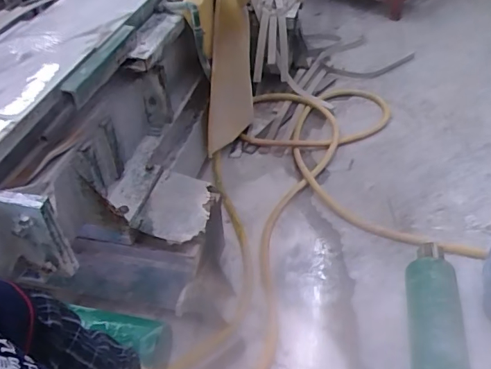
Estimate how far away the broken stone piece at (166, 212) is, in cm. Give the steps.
Edge pixels: (148, 197), (207, 219)
Actual size ≈ 18.6 cm
Size in the image = √((207 - 148)² + (219 - 197)²) = 63 px
Focal length ≈ 480 px
Depth = focal length × actual size / size in the image = 480 × 18.6 / 63 = 141.7 cm
